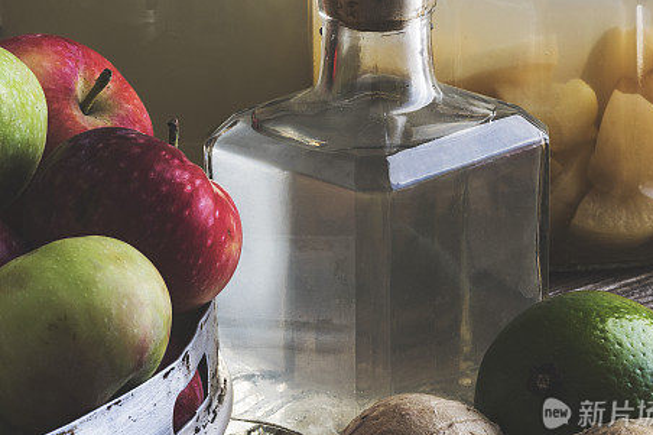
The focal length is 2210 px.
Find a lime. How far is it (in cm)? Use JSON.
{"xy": [581, 369], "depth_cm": 65.6}
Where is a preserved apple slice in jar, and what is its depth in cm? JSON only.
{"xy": [636, 146], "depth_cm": 81.1}
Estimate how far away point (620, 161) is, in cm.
81.4
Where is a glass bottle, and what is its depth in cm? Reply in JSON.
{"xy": [370, 204], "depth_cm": 69.4}
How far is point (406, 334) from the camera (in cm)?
70.9
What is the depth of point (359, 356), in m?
0.709
